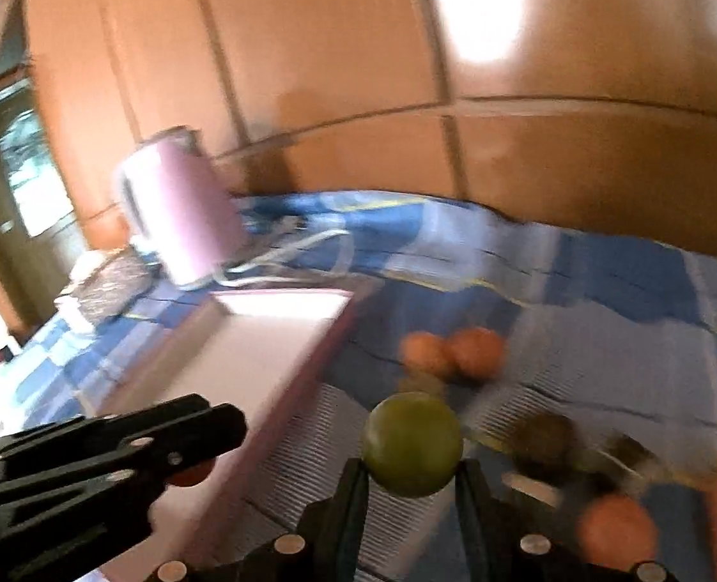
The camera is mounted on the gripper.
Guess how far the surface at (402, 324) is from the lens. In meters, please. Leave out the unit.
0.345
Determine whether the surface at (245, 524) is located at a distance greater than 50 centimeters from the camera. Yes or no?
No
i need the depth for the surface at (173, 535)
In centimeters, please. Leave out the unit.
20.6
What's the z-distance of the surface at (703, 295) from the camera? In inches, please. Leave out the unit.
10.4
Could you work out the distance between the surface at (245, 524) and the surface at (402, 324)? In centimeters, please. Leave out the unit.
21.1
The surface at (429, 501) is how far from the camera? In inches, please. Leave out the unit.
7.6
